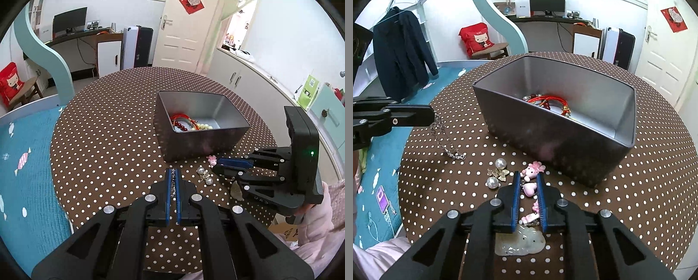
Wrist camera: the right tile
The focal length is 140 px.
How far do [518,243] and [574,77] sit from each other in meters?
0.18

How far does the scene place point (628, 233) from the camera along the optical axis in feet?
0.14

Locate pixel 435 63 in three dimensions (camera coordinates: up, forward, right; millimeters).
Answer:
(846, 1135, -985)

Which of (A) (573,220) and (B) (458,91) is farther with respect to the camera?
(B) (458,91)

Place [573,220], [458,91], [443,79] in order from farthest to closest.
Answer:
[443,79] > [458,91] > [573,220]

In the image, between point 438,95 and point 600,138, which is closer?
point 600,138

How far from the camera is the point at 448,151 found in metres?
0.15

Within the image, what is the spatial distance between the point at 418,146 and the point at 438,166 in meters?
0.07

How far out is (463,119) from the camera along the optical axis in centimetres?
19.0

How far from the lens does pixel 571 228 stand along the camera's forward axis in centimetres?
5.5

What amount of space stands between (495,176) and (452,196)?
5.1 cm

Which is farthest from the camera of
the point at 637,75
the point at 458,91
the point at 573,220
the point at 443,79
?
the point at 637,75

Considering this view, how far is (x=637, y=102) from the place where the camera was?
0.20m

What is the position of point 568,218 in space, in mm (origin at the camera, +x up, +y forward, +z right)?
(-41, 62, 22)

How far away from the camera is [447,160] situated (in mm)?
148

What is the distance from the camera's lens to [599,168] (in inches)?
3.62

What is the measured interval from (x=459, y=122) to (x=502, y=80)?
0.09 metres

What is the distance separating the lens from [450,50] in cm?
122.9

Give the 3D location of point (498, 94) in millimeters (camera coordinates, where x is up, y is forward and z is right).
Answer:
(35, 104, -21)

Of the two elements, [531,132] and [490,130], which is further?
[490,130]

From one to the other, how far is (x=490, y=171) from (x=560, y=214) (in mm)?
87

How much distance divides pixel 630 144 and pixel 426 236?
0.12 metres

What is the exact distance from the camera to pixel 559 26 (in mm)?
1482
